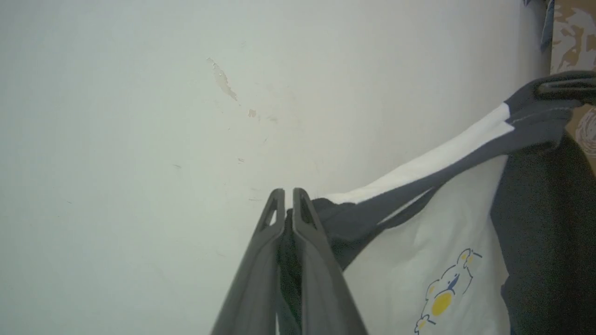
Question: Between the pale wall at (139, 139) and the surface at (429, 53), how far is it?
A: 100.2 cm B: 33.4 cm C: 19.2 cm D: 57.8 cm
Answer: D

Question: What's the depth of the pale wall at (139, 139) in this frame?
A: 41.1 cm B: 160.7 cm C: 317.6 cm D: 81.3 cm
Answer: A

Question: Depth reading at the surface at (50, 172)?
A: 24.2 cm B: 38.0 cm
Answer: B

Question: Calculate the distance from the surface at (77, 76) to the surface at (396, 44).
A: 27.9 cm B: 14.3 cm C: 54.4 cm D: 7.3 cm
Answer: C

Question: Estimate depth: the surface at (309, 27).
A: 38.7 cm B: 207.9 cm C: 118.7 cm D: 67.8 cm
Answer: A

Question: The surface at (309, 27) is how far from the surface at (50, 172)?
A: 51.4 cm B: 175.1 cm C: 94.8 cm
Answer: A

Question: Looking at this photo, what's the depth of the surface at (396, 44)?
A: 25.5 cm B: 43.3 cm
Answer: B

Question: Is it more than 29 cm from the camera to the surface at (437, 59)?
A: No B: Yes
Answer: B

